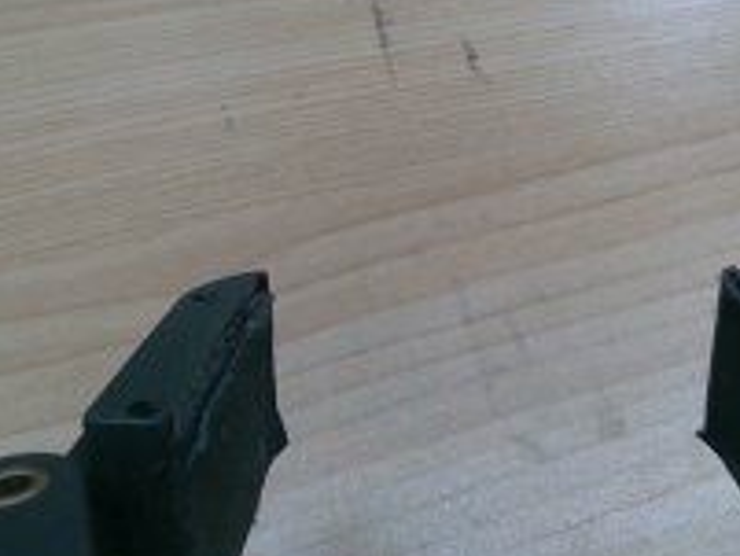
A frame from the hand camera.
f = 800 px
Input: Estimate the distance between the camera and the spot at pixel (675, 42). Report lengths in inches.
Output: 8.0 inches
Input: Does the spot at pixel (358, 20) or the spot at pixel (487, 513) sit farther from the camera?
Output: the spot at pixel (358, 20)
Input: Depth check: which is nearer the camera, the spot at pixel (252, 550) or the spot at pixel (646, 71)?
Output: the spot at pixel (252, 550)
Input: Is the spot at pixel (439, 141) more distant from the camera than 13 inches?
Output: no
Input: From the camera, how far is the spot at pixel (237, 86) (inches)?
Output: 8.1 inches
Input: How far is the spot at pixel (675, 42) to the spot at pixel (439, 141) (inches)?
Output: 2.7 inches
